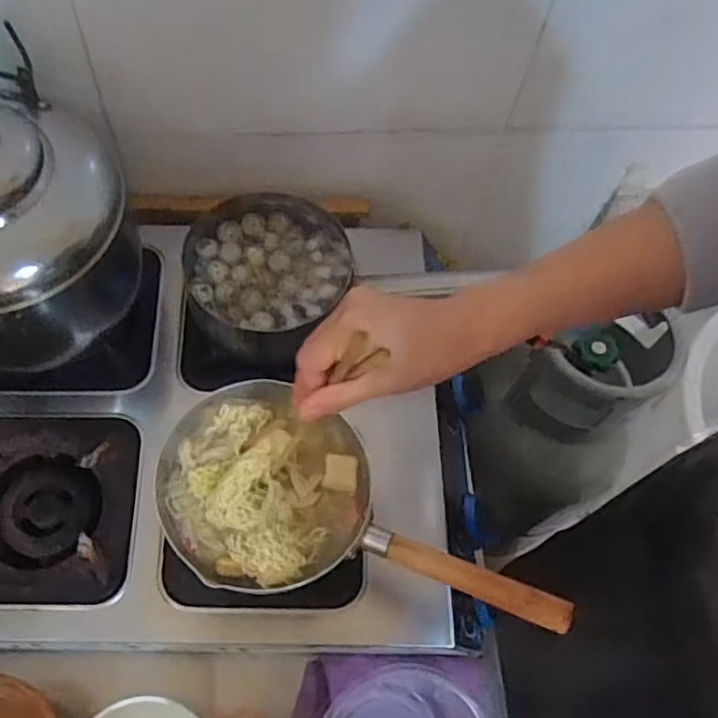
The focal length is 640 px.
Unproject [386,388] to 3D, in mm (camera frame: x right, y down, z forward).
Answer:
(15, 21, 410)

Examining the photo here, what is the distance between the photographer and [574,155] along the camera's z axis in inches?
32.32

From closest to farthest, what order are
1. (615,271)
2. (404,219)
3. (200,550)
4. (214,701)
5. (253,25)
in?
(615,271)
(200,550)
(253,25)
(214,701)
(404,219)

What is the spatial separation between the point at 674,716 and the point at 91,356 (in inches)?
22.95

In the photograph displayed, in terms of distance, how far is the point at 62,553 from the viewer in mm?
560

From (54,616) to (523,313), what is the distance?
0.463 m

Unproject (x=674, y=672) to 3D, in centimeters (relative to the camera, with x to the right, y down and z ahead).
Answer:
(21.6, 22.0, 44.1)

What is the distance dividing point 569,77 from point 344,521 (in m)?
0.534

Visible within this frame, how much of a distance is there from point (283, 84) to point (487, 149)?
0.844ft

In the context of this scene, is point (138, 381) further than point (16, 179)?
Yes

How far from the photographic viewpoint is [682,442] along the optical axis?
3.158 ft

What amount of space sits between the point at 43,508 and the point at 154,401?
0.152 meters

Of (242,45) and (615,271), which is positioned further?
(242,45)

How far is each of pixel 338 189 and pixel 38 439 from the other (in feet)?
1.499

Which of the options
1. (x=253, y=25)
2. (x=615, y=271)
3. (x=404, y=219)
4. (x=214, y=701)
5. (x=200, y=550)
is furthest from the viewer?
(x=404, y=219)

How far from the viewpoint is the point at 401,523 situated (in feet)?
2.084

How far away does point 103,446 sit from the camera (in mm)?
594

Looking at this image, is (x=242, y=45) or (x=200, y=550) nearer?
(x=200, y=550)

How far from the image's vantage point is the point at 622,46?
730mm

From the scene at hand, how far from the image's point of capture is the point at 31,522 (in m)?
0.576

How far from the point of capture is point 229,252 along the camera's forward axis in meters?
0.632

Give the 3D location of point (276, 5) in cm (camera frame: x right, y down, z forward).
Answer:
(-7.6, -30.0, 58.8)

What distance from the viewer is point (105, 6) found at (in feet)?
1.927
